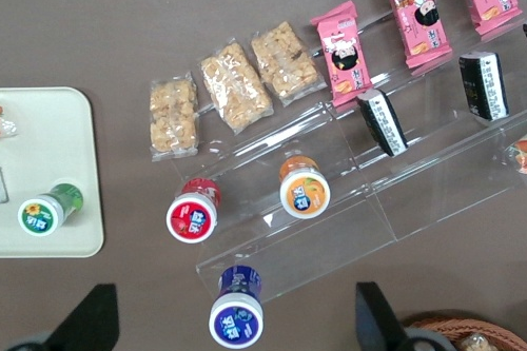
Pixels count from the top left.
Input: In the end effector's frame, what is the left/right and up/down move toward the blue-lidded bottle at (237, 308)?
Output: It's 20mm left and 139mm down in the gripper's frame.
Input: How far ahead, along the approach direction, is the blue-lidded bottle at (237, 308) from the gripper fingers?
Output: The blue-lidded bottle at (237, 308): 234mm.
